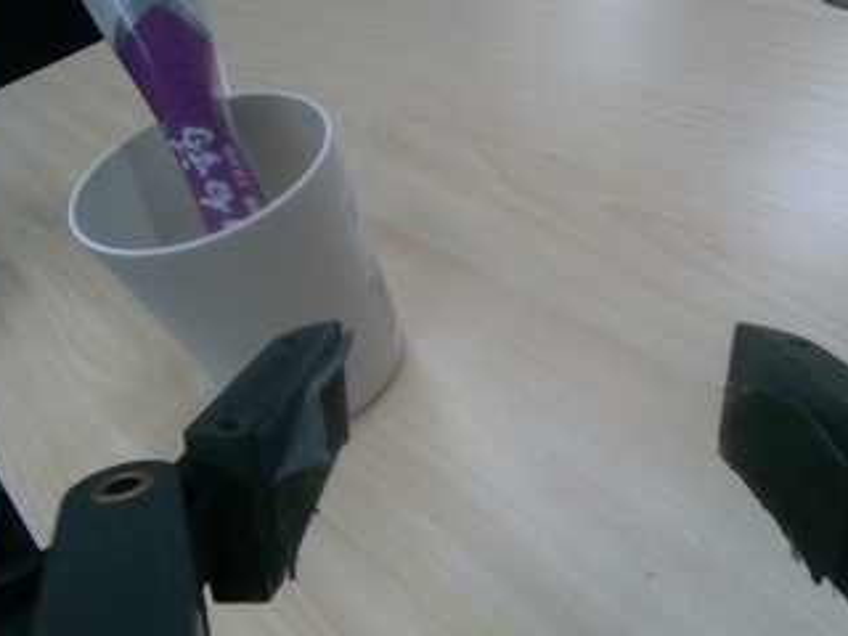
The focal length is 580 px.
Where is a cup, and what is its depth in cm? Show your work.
Location: (250, 282)
Edge pixels: (143, 306), (366, 229)
Size in the image = √((366 - 143)² + (306 - 229)²) = 236 px
Physical size ≈ 6.7 cm
Distance = focal length × physical size / size in the image = 580 × 6.7 / 236 = 16.5 cm
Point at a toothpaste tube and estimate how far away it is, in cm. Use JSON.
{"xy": [157, 30], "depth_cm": 14.9}
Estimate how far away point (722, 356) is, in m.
0.21
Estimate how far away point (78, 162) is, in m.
0.38
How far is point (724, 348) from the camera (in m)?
0.21
